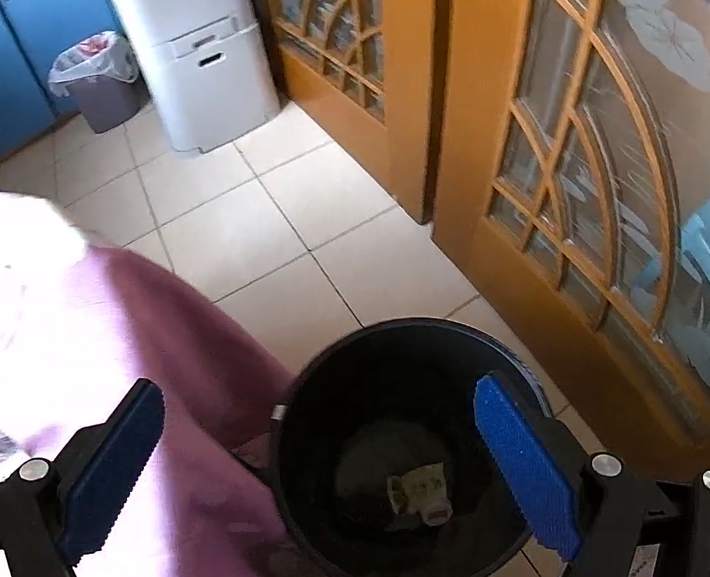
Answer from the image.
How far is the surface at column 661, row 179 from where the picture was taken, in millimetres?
That's 366 millimetres.
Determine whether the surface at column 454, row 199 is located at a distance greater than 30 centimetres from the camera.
yes
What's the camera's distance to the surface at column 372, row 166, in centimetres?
Roughly 101.8 centimetres from the viewpoint.
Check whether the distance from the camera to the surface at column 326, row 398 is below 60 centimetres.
yes
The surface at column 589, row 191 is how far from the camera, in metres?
It's 0.492 metres away.
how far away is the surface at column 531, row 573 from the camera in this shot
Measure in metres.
I'd say 0.588 metres.
